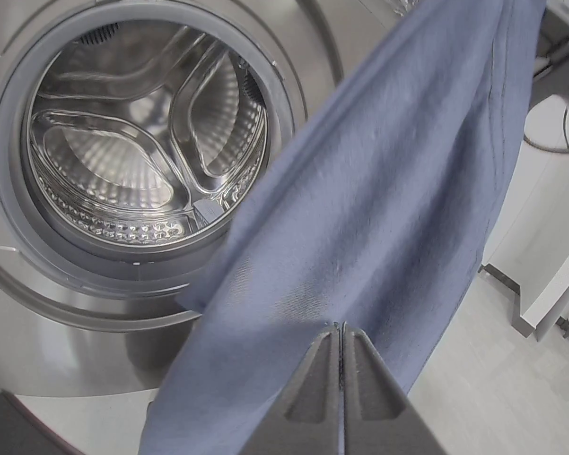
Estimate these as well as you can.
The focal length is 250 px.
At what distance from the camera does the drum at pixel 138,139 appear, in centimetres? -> around 45.3 centimetres
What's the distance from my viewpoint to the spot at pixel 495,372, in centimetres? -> around 78.1 centimetres
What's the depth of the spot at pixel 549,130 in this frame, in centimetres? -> around 127.3 centimetres
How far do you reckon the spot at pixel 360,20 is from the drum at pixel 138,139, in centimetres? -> around 45.5 centimetres
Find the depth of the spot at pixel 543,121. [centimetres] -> around 130.1 centimetres
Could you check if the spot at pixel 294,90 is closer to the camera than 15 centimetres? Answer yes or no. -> no
